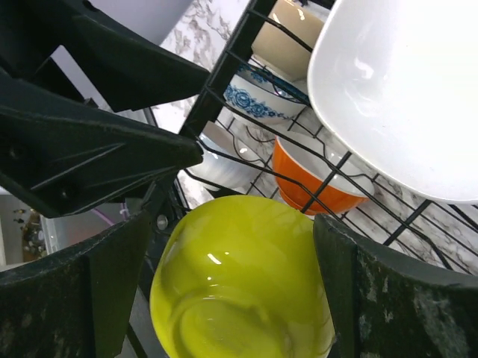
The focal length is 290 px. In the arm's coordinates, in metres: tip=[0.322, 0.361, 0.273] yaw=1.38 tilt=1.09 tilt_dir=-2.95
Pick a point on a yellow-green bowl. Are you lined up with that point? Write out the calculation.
Yellow-green bowl: at (237, 291)
Going straight down, the gripper lands at: (229, 219)
Gap right in the picture ≈ 0.019 m
Gap up in the picture ≈ -0.029 m
Picture right, in the arm's axes = (cos(yaw), sin(yaw)) = (cos(1.38), sin(1.38)) = (0.190, 0.982)
Picture up, in the arm's axes = (-sin(yaw), cos(yaw)) = (-0.982, 0.190)
Move = gap right × picture right + gap up × picture up = 0.019 × (0.190, 0.982) + (-0.029) × (-0.982, 0.190) = (0.032, 0.013) m
Goal = tip + move = (0.322, 0.361) + (0.032, 0.013) = (0.354, 0.374) m
Length of the move = √(0.032² + 0.013²) = 0.035 m
Lined up (within 0.02 m)? 0.035 ≥ 0.02, so no
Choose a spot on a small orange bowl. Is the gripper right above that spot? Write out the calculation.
Small orange bowl: at (293, 162)
Going straight down, the gripper lands at: (229, 219)
Gap right in the picture ≈ -0.030 m (measured in the arm's xy plane; from this camera angle, the point appears right of the landing spot)
Gap up in the picture ≈ 0.050 m
Picture right, in the arm's axes = (cos(yaw), sin(yaw)) = (cos(1.38), sin(1.38)) = (0.190, 0.982)
Picture up, in the arm's axes = (-sin(yaw), cos(yaw)) = (-0.982, 0.190)
Move = gap right × picture right + gap up × picture up = -0.030 × (0.190, 0.982) + 0.050 × (-0.982, 0.190) = (-0.055, -0.020) m
Goal = tip + move = (0.322, 0.361) + (-0.055, -0.020) = (0.267, 0.341) m
Length of the move = √((-0.055)² + (-0.020)²) = 0.059 m
Lined up (within 0.02 m)? 0.059 ≥ 0.02, so no
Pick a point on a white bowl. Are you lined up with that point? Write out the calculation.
White bowl: at (392, 81)
Going straight down, the gripper lands at: (229, 219)
Gap right in the picture ≈ 0.074 m
Gap up in the picture ≈ 0.064 m
Picture right, in the arm's axes = (cos(yaw), sin(yaw)) = (cos(1.38), sin(1.38)) = (0.190, 0.982)
Picture up, in the arm's axes = (-sin(yaw), cos(yaw)) = (-0.982, 0.190)
Move = gap right × picture right + gap up × picture up = 0.074 × (0.190, 0.982) + 0.064 × (-0.982, 0.190) = (-0.049, 0.085) m
Goal = tip + move = (0.322, 0.361) + (-0.049, 0.085) = (0.273, 0.446) m
Length of the move = √((-0.049)² + 0.085²) = 0.098 m
Lined up (within 0.02 m)? 0.098 ≥ 0.02, so no
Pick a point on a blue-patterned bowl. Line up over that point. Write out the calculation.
Blue-patterned bowl: at (251, 93)
Going straight down, the gripper lands at: (229, 219)
Gap right in the picture ≈ -0.081 m (measured in the arm's xy plane; from this camera angle, the point appears right of the landing spot)
Gap up in the picture ≈ 0.133 m
Picture right, in the arm's axes = (cos(yaw), sin(yaw)) = (cos(1.38), sin(1.38)) = (0.190, 0.982)
Picture up, in the arm's axes = (-sin(yaw), cos(yaw)) = (-0.982, 0.190)
Move = gap right × picture right + gap up × picture up = -0.081 × (0.190, 0.982) + 0.133 × (-0.982, 0.190) = (-0.146, -0.054) m
Goal = tip + move = (0.322, 0.361) + (-0.146, -0.054) = (0.176, 0.307) m
Length of the move = √((-0.146)² + (-0.054)²) = 0.156 m
Lined up before the move (within 0.02 m)? 0.156 ≥ 0.02, so no
